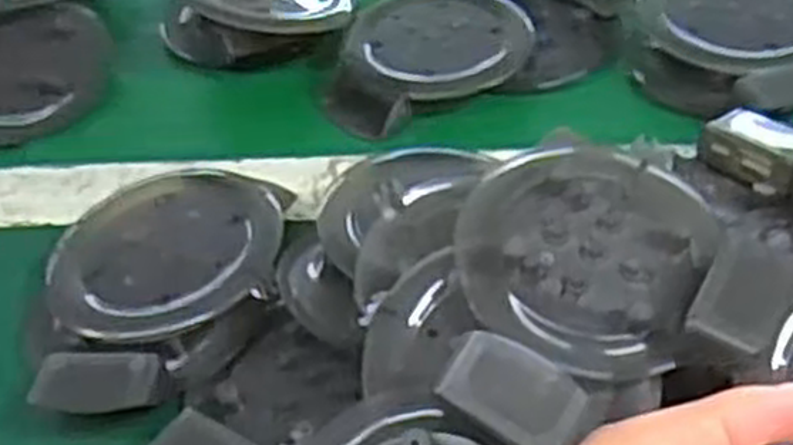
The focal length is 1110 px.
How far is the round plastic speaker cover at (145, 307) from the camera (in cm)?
42.0
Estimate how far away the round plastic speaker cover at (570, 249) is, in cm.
36.0
